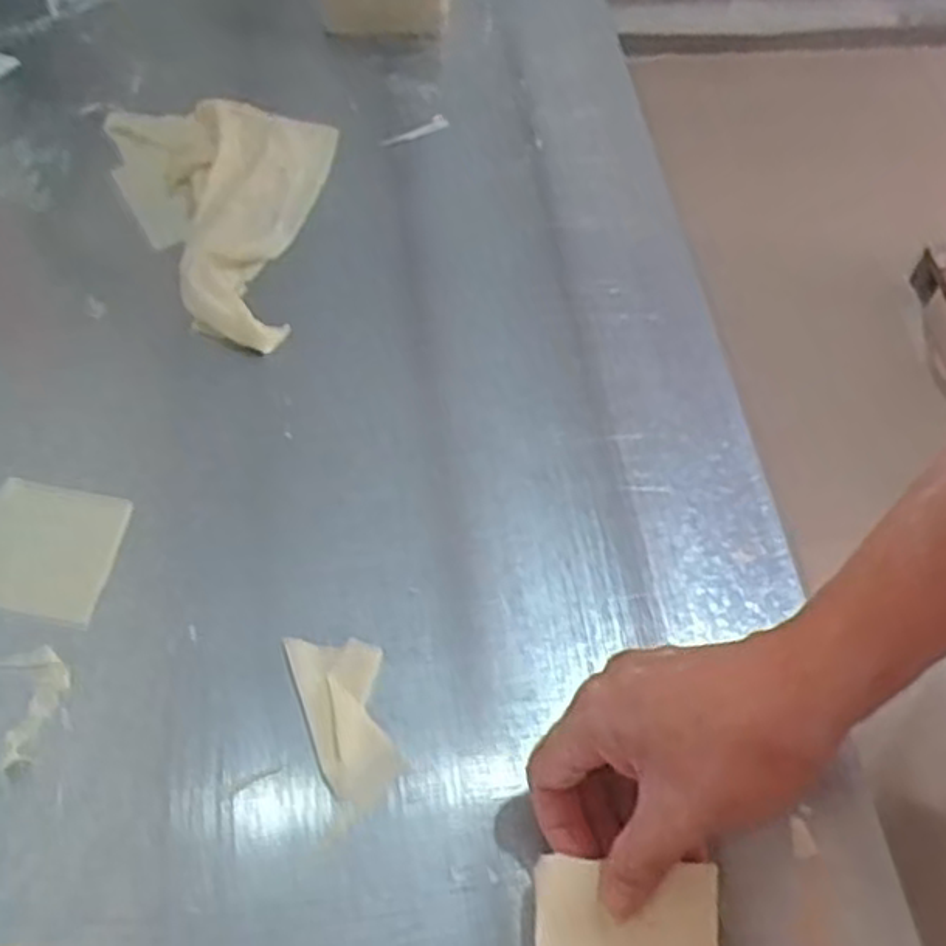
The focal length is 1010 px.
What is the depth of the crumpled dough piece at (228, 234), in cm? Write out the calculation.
Endpoints: (242, 102), (244, 348)
Real size: about 16.1 cm
Size in the image = sqrt((244 - 242)^2 + (348 - 102)^2) = 246 px
Depth = focal length * real size / size in the image = 1010 * 16.1 / 246 = 66.1 cm
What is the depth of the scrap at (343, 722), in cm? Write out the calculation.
Endpoints: (314, 643), (364, 806)
Real size: about 8.3 cm
Size in the image = sqrt((364 - 314)^2 + (806 - 643)^2) = 170 px
Depth = focal length * real size / size in the image = 1010 * 8.3 / 170 = 49.3 cm
